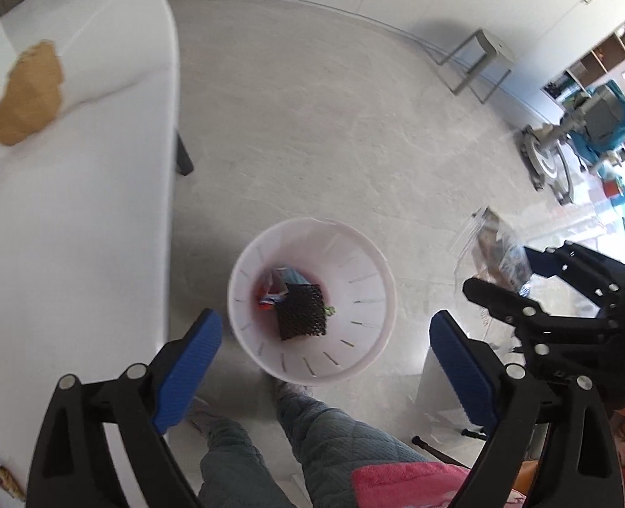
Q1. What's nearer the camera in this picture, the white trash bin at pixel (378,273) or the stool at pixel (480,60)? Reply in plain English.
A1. It looks like the white trash bin is nearer.

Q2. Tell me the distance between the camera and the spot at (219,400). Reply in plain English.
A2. Roughly 78.2 cm.

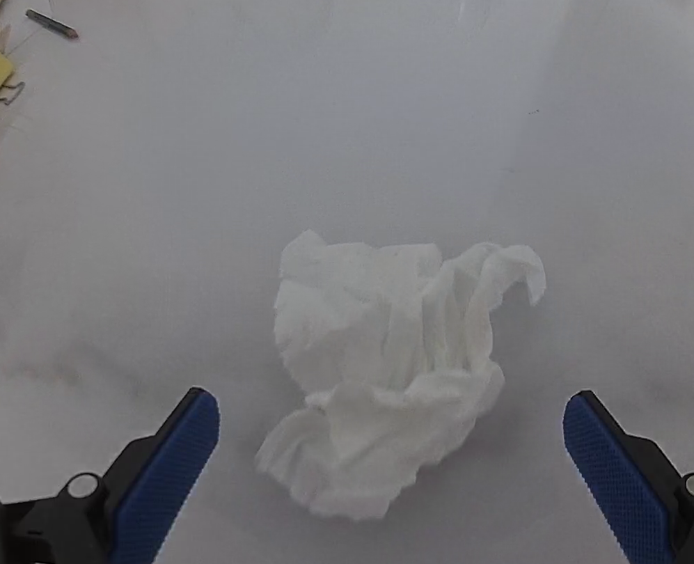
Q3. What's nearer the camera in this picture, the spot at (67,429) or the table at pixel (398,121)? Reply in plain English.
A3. It looks like the spot at (67,429) is nearer.

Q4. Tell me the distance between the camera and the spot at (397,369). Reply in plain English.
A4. Roughly 11.5 cm.

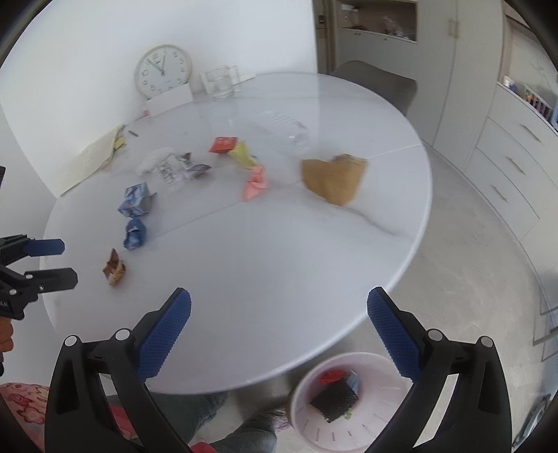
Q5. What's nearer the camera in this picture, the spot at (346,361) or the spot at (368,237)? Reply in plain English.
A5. It looks like the spot at (368,237) is nearer.

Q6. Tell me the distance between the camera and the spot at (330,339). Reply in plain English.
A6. Roughly 20.3 cm.

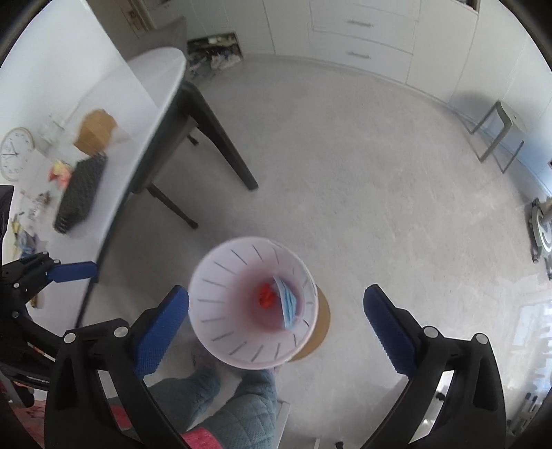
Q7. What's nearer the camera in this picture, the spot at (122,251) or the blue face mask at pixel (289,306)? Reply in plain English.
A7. It looks like the blue face mask at pixel (289,306) is nearer.

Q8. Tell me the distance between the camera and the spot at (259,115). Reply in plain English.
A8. Roughly 124.3 cm.

